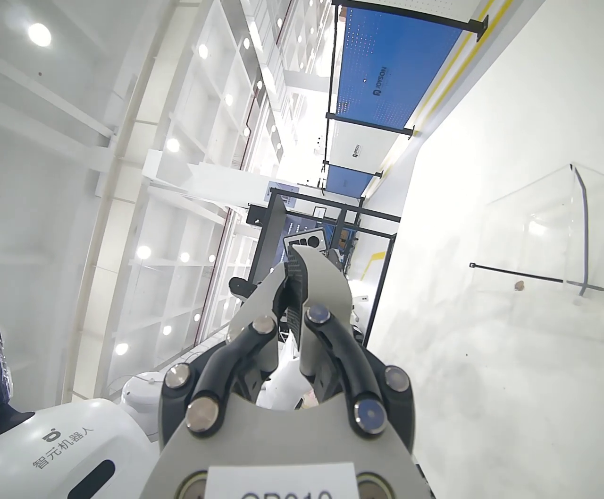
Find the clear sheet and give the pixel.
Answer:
(533,221)

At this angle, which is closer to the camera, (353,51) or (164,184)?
(353,51)

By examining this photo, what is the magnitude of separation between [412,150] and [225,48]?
12.329 ft

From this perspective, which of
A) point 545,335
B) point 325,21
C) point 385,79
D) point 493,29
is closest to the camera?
point 545,335

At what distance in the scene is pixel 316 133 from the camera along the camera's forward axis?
17.257 ft

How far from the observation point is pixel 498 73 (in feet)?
1.031

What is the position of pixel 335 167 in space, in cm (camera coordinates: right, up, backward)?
(45.5, 86.8, -270.3)

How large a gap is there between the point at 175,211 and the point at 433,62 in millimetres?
3576

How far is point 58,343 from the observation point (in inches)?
95.08

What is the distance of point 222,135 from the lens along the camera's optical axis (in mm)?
4263

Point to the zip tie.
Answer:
(520, 274)

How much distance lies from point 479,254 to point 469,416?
7.21 inches

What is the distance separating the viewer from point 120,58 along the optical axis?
2.544m

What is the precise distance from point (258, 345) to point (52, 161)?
3.200m

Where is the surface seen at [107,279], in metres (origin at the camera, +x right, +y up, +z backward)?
(-2.168, -0.431, -2.602)

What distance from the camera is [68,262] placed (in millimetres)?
2420

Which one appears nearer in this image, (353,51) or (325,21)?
(353,51)

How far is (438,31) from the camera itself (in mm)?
1272

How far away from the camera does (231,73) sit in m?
4.223
